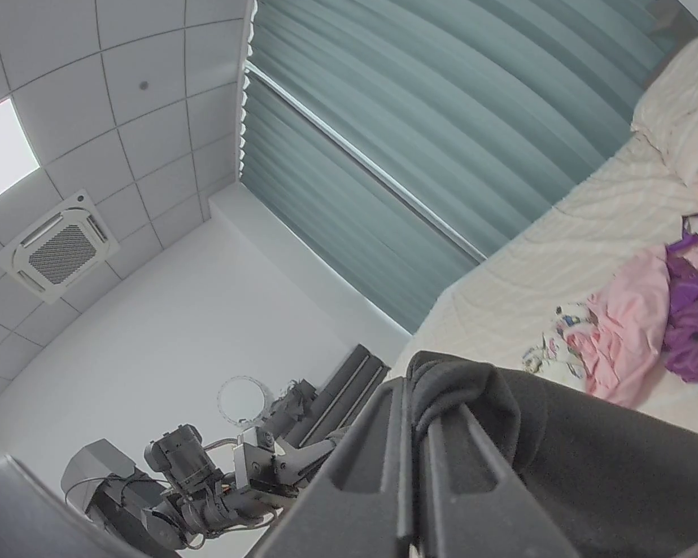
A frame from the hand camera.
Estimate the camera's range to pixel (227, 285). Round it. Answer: 3.3 m.
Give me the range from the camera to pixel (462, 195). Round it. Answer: Pixel (462, 195) sits about 1.7 m away.
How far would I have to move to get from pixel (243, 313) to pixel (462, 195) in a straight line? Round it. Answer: 2.6 m
